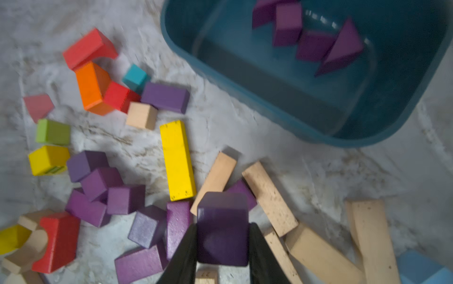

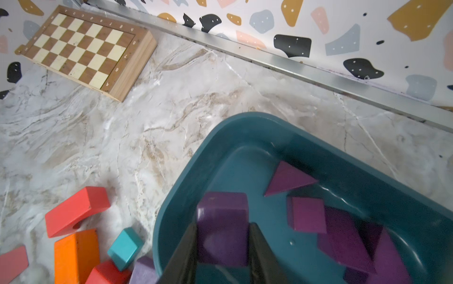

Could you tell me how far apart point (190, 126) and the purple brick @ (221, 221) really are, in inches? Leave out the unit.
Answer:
7
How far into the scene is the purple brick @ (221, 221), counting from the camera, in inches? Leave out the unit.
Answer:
4
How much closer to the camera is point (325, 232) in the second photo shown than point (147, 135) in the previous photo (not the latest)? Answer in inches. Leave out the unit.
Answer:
3
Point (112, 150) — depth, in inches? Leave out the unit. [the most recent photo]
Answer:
10
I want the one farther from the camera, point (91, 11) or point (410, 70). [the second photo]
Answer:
point (91, 11)
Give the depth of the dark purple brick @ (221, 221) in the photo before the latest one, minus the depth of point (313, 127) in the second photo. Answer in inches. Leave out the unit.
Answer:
-5
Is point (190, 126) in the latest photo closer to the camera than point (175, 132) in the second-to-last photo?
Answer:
No
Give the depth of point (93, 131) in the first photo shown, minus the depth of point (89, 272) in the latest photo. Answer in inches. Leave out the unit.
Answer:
2
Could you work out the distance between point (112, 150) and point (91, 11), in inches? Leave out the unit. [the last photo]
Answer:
13
